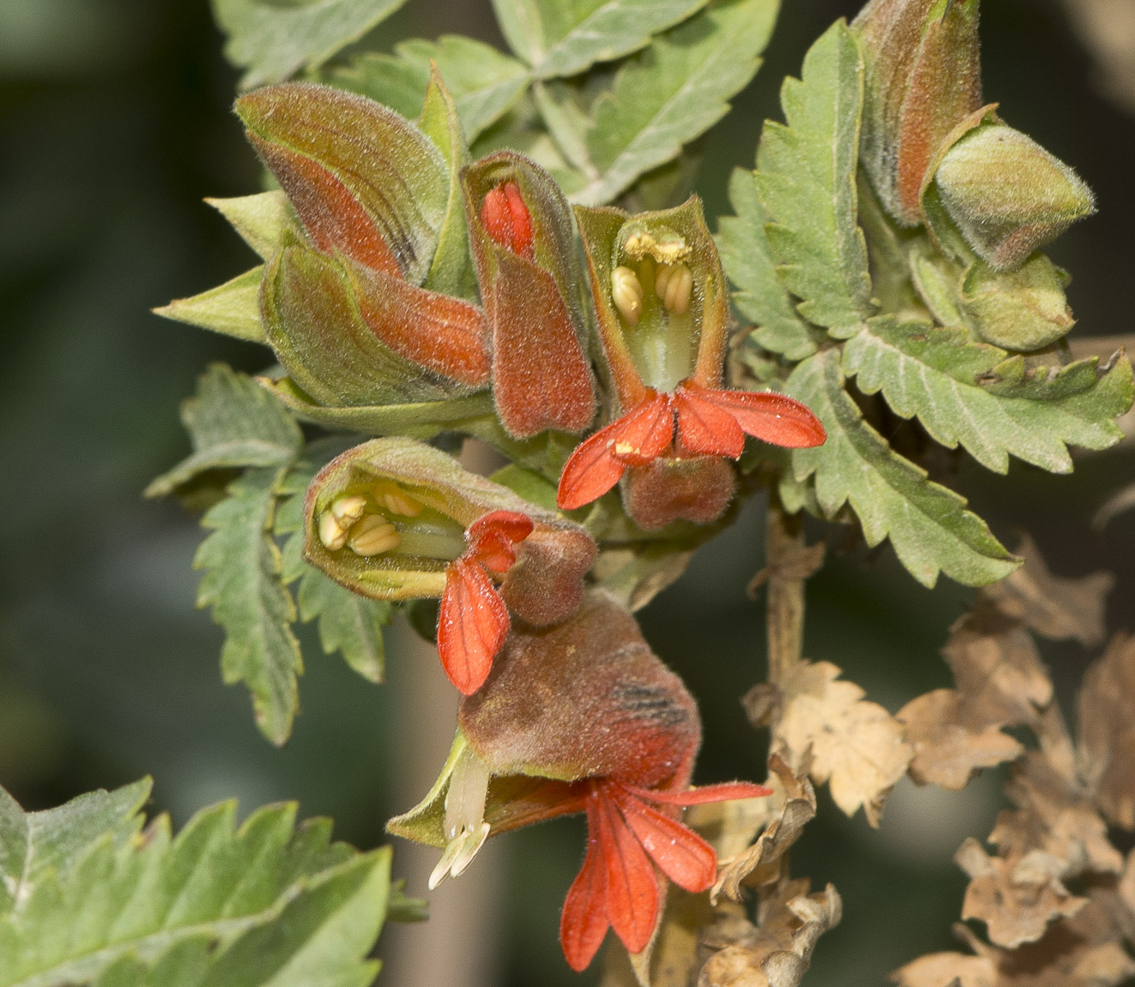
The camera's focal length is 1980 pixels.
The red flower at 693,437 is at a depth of 12.3 cm.
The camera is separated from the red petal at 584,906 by 12.9 cm.
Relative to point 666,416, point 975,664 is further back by 3.1 cm.
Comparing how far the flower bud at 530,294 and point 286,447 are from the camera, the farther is point 286,447.
